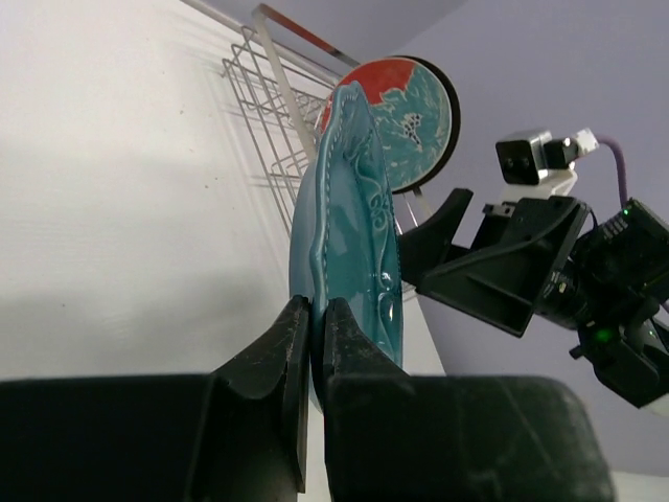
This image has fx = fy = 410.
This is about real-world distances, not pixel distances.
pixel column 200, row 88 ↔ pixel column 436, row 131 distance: 0.348 metres
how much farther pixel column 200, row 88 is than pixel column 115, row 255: 0.171 metres
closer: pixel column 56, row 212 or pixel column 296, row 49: pixel column 56, row 212
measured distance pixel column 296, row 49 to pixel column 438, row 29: 0.295 metres
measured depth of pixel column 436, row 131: 0.632 metres
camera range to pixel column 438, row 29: 0.819 metres
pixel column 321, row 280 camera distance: 0.129 metres
